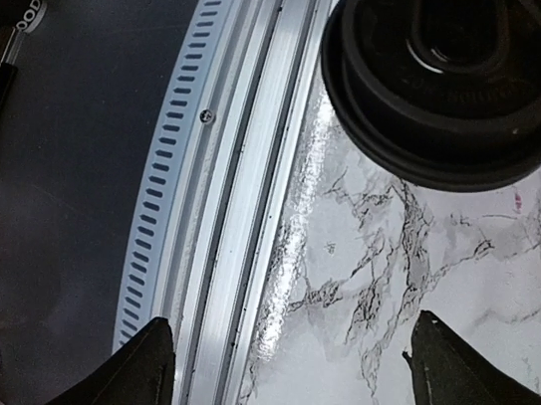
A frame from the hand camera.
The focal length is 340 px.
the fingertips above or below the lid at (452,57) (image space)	Below.
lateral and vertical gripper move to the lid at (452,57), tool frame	4.5 cm to the right, 7.7 cm up.
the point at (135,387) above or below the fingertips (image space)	Below.
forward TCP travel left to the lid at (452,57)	2.8 cm.
